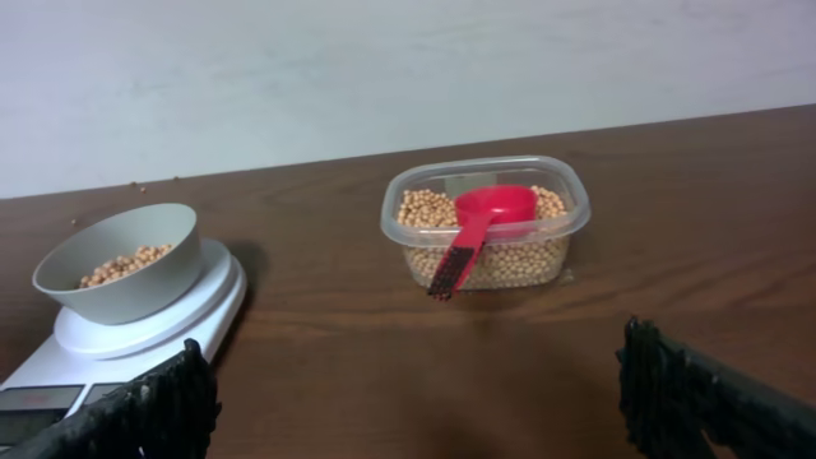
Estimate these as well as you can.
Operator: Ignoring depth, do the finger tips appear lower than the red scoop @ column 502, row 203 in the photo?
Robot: yes
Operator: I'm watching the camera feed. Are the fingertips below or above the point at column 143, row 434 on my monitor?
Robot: above
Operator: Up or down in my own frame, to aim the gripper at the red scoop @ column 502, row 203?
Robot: down
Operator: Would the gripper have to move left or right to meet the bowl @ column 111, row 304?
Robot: left
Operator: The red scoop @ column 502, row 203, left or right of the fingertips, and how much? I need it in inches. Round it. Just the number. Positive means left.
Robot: -3
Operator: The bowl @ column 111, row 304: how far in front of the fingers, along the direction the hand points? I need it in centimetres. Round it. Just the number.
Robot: 17
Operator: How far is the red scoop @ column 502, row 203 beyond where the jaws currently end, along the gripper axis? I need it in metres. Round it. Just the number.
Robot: 0.24
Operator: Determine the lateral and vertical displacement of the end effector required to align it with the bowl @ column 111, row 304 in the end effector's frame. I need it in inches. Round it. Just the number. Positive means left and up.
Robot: (8, -4)
